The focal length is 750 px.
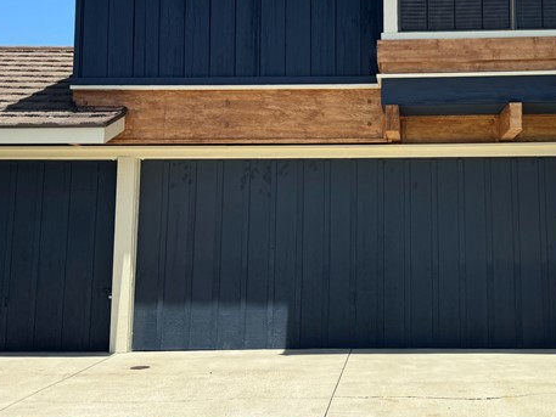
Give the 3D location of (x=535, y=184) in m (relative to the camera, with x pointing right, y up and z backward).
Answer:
(3.23, 0.29, -9.05)

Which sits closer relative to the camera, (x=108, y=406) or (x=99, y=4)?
(x=108, y=406)

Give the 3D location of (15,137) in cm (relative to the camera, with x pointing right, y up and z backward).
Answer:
(-290, 83, -893)

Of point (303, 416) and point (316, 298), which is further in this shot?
point (316, 298)

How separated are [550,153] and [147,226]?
201 inches

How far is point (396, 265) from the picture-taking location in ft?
30.5

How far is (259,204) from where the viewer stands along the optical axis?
9.51 m

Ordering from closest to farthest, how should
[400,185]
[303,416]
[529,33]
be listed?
[303,416], [529,33], [400,185]

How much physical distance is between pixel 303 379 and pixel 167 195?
313cm

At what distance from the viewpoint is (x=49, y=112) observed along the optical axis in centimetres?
923

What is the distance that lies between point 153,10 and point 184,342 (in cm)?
408

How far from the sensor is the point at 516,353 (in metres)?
8.86

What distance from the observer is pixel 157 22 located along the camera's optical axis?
9278 millimetres

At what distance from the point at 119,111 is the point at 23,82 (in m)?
1.90

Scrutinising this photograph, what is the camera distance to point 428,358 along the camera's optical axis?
8.69 m

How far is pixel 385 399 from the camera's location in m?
6.88

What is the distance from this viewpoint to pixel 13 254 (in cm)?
985

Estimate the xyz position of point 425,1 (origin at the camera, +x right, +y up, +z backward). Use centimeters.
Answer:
(168, 237, -824)

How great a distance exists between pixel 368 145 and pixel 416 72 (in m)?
1.37

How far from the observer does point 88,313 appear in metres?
9.76

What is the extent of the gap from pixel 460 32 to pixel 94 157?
188 inches

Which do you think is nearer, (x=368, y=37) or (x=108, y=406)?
(x=108, y=406)

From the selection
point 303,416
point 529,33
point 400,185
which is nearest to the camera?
point 303,416
